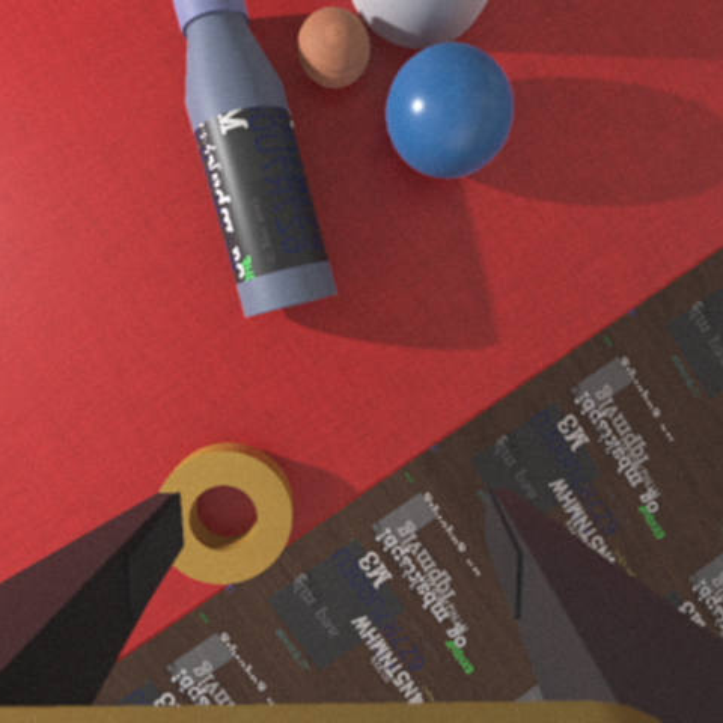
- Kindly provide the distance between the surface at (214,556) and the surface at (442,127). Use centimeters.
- about 21.9 cm
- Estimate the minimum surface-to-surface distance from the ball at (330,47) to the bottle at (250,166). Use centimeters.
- about 1.3 cm
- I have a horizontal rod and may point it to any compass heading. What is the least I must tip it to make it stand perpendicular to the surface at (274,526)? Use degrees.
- about 90 degrees
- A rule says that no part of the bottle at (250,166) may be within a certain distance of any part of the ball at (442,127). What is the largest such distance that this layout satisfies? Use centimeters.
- about 4.1 cm
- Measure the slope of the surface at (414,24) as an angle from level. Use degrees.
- about 88 degrees
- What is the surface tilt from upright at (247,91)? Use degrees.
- about 73 degrees
